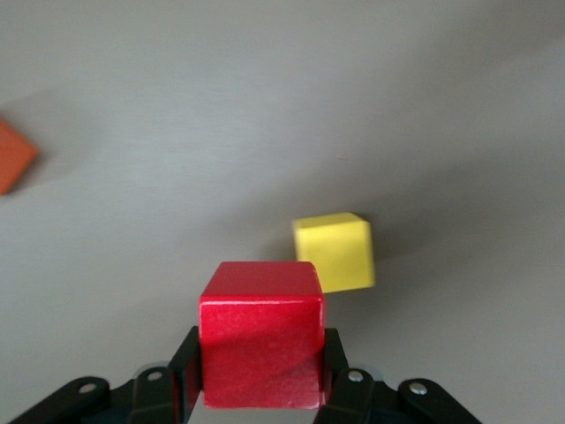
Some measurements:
How far into the scene is the yellow cube, counting from the camera (metres)? Format: JSON
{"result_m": 0.251}
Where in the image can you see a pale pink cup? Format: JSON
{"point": null}
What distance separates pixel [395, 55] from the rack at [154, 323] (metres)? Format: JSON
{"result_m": null}
Check whether the camera can see a red block. Format: JSON
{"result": true}
